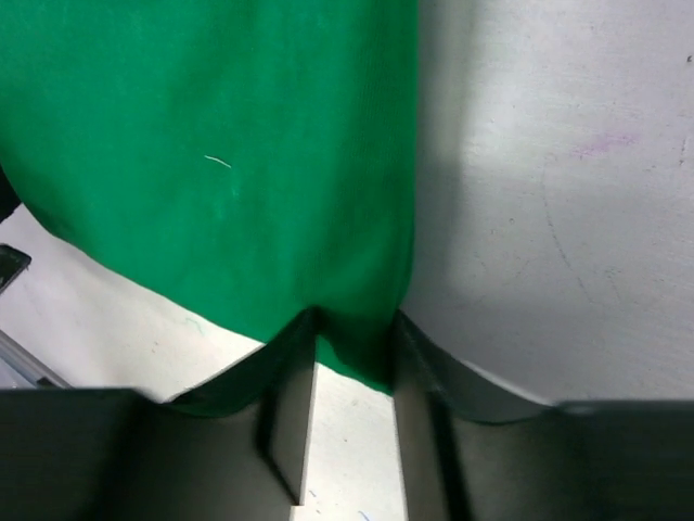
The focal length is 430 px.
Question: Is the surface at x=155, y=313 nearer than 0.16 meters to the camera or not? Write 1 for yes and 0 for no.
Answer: 0

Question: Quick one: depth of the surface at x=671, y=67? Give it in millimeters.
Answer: 80 millimeters

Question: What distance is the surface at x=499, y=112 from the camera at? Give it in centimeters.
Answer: 10.1 centimeters

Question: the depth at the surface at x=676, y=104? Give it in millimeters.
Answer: 82 millimeters

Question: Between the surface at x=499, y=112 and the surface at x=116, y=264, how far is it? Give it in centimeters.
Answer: 20.5 centimeters

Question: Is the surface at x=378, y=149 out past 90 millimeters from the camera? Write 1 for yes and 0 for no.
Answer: 1

